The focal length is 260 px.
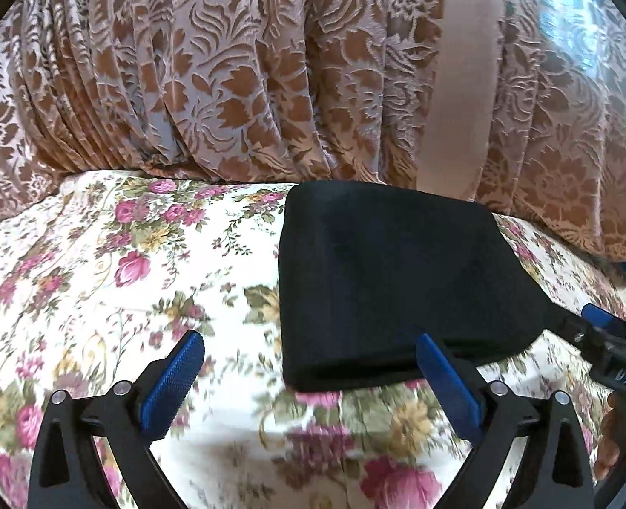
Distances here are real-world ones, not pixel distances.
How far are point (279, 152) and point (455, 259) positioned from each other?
32.9 cm

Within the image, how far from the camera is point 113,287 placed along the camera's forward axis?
0.25 m

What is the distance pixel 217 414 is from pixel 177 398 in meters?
0.11

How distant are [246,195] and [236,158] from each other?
73 millimetres

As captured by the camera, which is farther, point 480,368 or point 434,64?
point 434,64

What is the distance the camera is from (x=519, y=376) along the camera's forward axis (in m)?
0.20

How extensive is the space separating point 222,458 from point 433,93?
0.49 metres

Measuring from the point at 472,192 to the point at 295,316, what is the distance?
0.40 meters

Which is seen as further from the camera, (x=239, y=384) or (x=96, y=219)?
(x=96, y=219)

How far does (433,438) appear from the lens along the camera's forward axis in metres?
0.16

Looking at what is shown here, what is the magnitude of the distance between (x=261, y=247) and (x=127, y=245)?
0.20m

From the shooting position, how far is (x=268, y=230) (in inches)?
13.46

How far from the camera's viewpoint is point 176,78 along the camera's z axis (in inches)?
11.63

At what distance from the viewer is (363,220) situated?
26.0 cm

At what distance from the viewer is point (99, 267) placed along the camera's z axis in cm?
26.9

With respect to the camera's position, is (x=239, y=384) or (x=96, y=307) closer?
(x=239, y=384)

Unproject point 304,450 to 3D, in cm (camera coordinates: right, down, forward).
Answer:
(-0.6, 14.3, 15.3)

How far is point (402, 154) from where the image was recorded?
42.9cm

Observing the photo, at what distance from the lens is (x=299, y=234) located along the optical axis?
243mm

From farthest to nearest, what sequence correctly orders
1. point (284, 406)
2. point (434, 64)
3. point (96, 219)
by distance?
point (96, 219) > point (434, 64) > point (284, 406)

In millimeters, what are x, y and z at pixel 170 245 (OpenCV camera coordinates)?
(-186, -13, 310)

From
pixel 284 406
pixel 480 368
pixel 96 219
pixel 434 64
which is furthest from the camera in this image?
pixel 96 219

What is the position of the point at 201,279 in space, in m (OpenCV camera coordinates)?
(-0.121, 0.027, 0.268)
